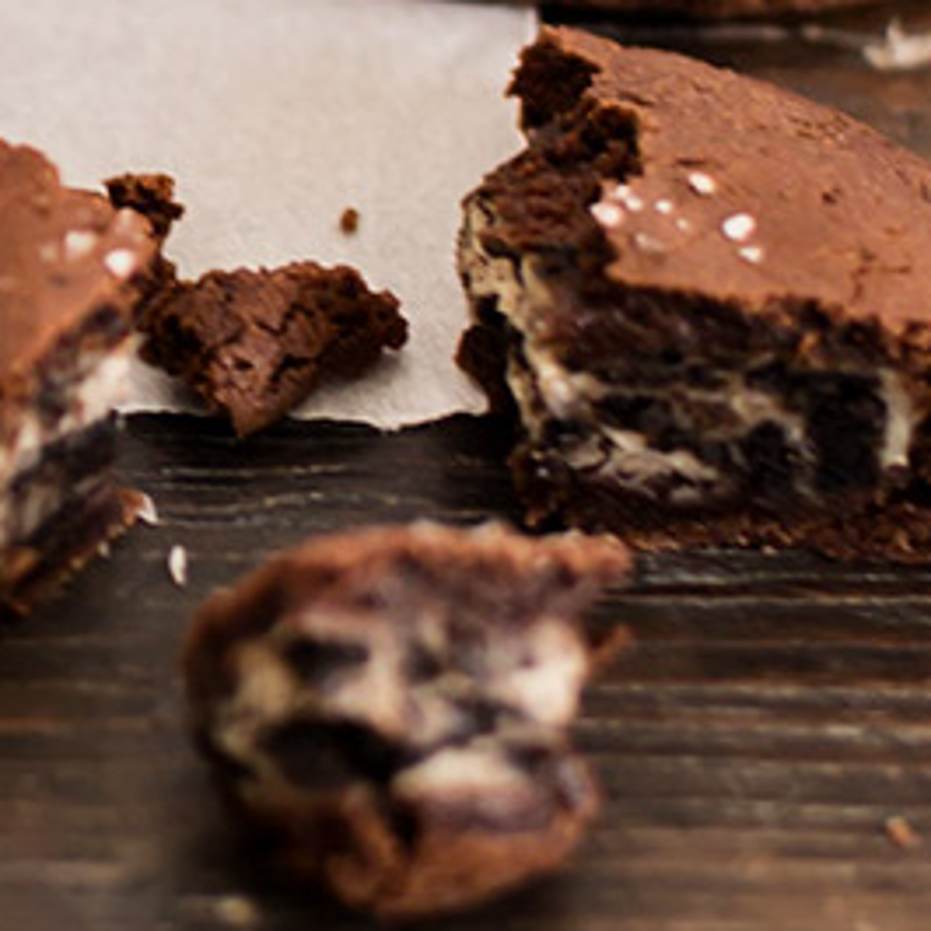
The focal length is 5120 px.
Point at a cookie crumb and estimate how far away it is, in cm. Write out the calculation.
Position in the image: (407, 708)
Edges: (208, 757), (596, 656)
Size in pixels = √((596 − 208)² + (757 − 656)²) = 401 px
Actual size ≈ 2.5 cm
Depth = focal length × actual size / size in pixels = 5120 × 2.5 / 401 = 31.9 cm
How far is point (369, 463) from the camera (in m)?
0.356
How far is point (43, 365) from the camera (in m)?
0.335
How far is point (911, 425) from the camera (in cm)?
34.6
